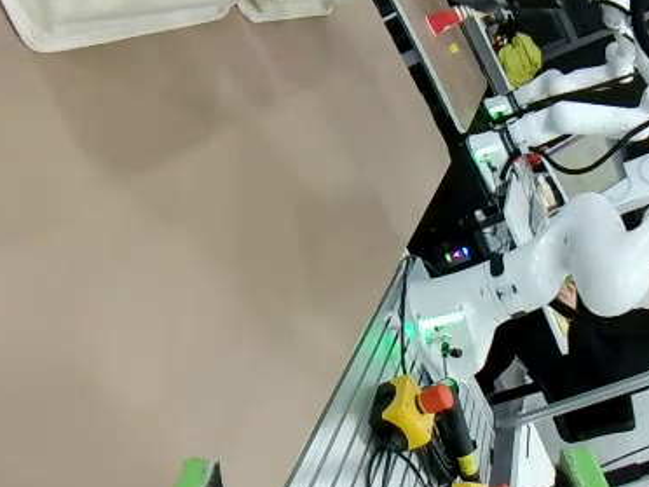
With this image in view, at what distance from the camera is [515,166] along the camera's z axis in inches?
94.71

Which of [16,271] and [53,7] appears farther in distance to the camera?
[53,7]

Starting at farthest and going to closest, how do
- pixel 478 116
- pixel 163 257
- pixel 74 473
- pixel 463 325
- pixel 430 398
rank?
pixel 478 116, pixel 463 325, pixel 430 398, pixel 163 257, pixel 74 473

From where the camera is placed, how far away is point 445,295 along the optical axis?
1069 millimetres

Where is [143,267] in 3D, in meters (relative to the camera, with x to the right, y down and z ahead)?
(-0.108, 0.013, 0.368)

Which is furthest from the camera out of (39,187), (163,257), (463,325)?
(463,325)

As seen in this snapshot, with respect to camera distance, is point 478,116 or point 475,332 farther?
point 478,116

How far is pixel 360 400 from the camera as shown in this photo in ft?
2.71

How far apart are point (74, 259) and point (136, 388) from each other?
7.7cm

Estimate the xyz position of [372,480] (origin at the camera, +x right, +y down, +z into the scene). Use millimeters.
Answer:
(58, 299, 759)

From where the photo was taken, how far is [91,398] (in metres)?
0.30

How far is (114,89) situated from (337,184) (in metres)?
0.30

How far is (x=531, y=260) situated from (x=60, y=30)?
0.85 metres

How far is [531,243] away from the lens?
3.396ft

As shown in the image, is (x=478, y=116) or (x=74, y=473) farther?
(x=478, y=116)

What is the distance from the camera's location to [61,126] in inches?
13.81

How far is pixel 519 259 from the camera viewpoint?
40.39 inches

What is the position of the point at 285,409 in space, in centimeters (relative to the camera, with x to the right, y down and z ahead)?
(-2.8, 11.5, 42.9)

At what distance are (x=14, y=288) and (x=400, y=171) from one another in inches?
24.76

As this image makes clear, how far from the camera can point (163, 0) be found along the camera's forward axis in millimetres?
406

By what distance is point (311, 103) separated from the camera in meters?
0.68

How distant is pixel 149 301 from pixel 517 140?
1.95m

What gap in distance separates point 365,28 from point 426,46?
1043mm
